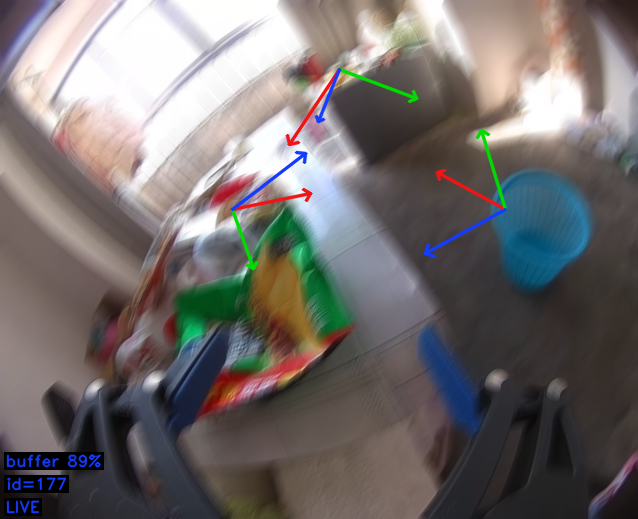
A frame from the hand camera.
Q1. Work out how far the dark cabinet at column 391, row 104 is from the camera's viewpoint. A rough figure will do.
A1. 84cm

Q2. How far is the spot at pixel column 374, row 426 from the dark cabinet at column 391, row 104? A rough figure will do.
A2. 108cm

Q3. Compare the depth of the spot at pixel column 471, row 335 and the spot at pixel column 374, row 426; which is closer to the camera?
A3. the spot at pixel column 374, row 426

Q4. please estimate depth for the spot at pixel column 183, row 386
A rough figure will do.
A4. 7cm

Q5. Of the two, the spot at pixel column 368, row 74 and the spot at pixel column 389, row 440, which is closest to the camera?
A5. the spot at pixel column 389, row 440

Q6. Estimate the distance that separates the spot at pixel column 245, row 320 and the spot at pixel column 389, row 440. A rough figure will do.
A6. 19cm

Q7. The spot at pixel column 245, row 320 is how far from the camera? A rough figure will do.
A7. 24cm

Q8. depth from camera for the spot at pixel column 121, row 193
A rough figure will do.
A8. 113cm

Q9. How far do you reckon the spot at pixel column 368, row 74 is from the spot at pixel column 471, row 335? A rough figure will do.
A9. 96cm

